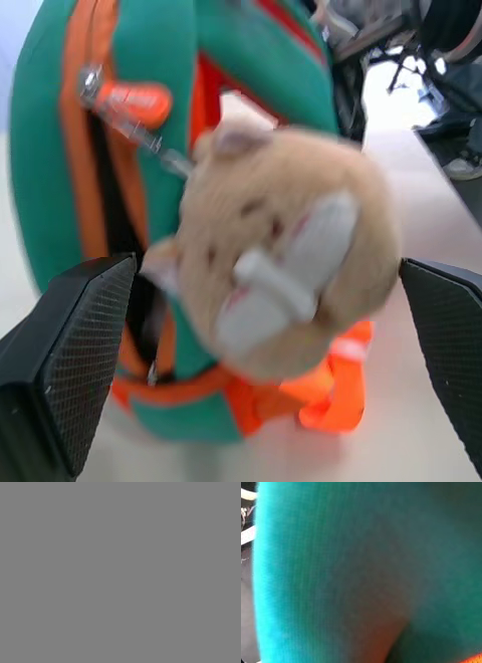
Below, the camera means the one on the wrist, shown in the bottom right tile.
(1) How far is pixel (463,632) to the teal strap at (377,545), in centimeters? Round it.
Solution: 3
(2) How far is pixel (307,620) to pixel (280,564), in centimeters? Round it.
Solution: 1
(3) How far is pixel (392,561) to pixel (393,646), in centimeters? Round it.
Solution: 2
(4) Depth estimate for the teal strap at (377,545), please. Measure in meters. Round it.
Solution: 0.05
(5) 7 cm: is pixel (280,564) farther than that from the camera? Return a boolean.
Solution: false
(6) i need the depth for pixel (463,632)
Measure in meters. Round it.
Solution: 0.06
